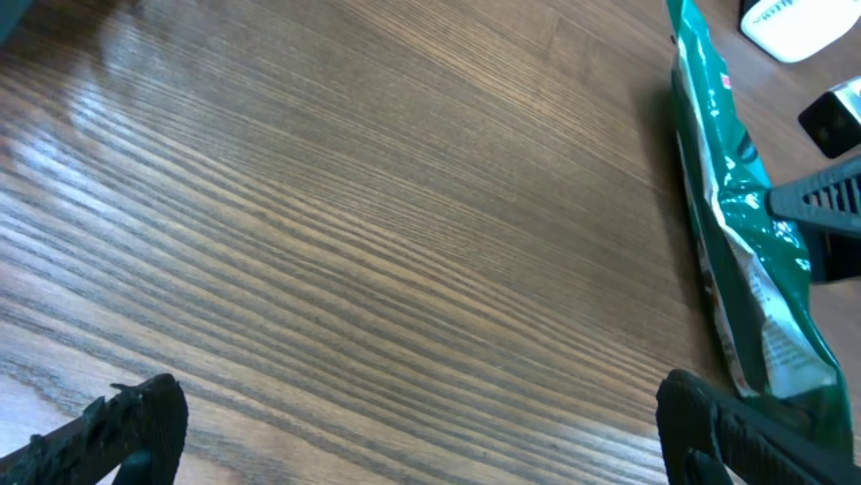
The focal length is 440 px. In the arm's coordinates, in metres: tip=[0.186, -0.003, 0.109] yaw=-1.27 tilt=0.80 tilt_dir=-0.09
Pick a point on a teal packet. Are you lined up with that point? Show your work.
Teal packet: at (751, 249)
Where the gripper would land if it went straight down: (329, 377)
Gap right in the image ≈ 0.245 m
Gap up in the image ≈ 0.077 m
Image right, in the arm's axes = (cos(yaw), sin(yaw)) = (cos(-1.27), sin(-1.27)) = (0.296, -0.955)
Image up, in the arm's axes = (-sin(yaw), cos(yaw)) = (0.955, 0.296)
Move = gap right * image right + gap up * image up = 0.245 * (0.296, -0.955) + 0.077 * (0.955, 0.296) = (0.146, -0.211) m
New position = tip + move = (0.186, -0.003) + (0.146, -0.211) = (0.332, -0.214) m
Length of the move = sqrt(0.146^2 + (-0.211)^2) = 0.257 m
Lined up (within 0.02 m)? 0.257 >= 0.02, so no
